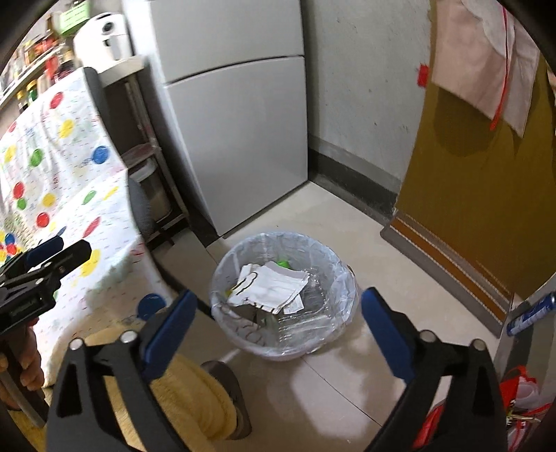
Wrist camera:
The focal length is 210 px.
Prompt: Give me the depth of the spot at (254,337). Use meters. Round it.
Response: 0.39 meters.

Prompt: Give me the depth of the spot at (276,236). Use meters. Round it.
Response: 0.48 meters.

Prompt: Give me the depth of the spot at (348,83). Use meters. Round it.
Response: 0.61 meters.

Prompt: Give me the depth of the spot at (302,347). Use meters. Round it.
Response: 0.32 meters.

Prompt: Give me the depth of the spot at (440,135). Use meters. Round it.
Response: 0.44 meters.

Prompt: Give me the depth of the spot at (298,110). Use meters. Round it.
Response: 0.71 meters.

